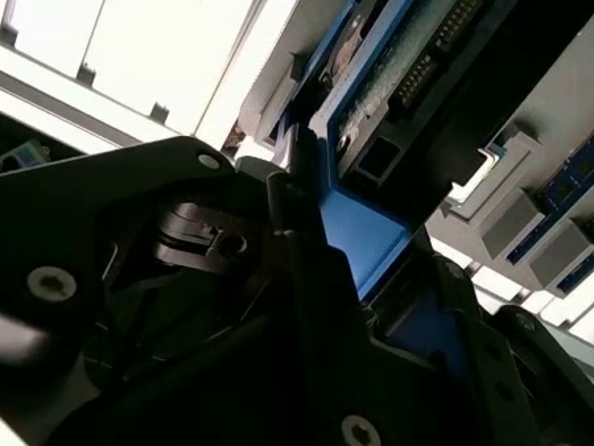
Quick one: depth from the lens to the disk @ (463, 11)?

I'd say 0.105 metres.

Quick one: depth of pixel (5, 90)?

I'd say 0.264 metres.

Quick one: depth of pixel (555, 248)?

I'd say 0.283 metres.

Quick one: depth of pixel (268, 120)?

I'd say 0.244 metres.

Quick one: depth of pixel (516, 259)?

I'd say 0.265 metres.

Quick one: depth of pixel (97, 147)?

I'd say 0.279 metres.

